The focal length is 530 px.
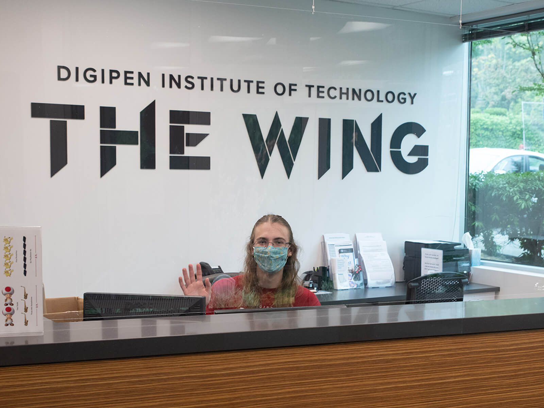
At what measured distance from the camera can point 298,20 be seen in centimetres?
302

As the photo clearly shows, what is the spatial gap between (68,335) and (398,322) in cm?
99

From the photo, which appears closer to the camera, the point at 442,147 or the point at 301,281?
the point at 301,281

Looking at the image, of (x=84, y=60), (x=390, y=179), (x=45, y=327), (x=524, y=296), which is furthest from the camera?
(x=390, y=179)

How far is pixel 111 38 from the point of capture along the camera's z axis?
2766 mm

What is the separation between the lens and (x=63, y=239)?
2.72 meters

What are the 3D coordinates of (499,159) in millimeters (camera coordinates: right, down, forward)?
(1514, -297, 3516)

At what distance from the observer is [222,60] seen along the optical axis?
291 cm

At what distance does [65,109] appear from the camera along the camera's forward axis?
2719 mm

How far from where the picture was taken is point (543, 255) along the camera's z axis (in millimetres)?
3412

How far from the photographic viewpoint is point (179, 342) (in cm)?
147

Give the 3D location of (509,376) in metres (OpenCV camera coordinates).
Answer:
(0.81, 0.59, 1.81)

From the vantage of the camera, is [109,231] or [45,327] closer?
[45,327]

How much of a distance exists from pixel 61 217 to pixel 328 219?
148 centimetres

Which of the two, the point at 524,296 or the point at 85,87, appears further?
the point at 85,87

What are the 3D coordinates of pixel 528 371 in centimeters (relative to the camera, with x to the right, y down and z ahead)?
(90, 58, 185)

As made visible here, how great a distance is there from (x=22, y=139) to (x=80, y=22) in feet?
2.20

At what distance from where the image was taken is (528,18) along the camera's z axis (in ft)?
11.7

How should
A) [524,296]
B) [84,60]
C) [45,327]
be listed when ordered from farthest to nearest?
1. [84,60]
2. [524,296]
3. [45,327]

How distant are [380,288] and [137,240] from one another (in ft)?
5.00

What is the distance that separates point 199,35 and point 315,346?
6.29 feet

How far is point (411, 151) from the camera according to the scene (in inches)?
130

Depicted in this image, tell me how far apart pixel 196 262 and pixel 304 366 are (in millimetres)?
1402
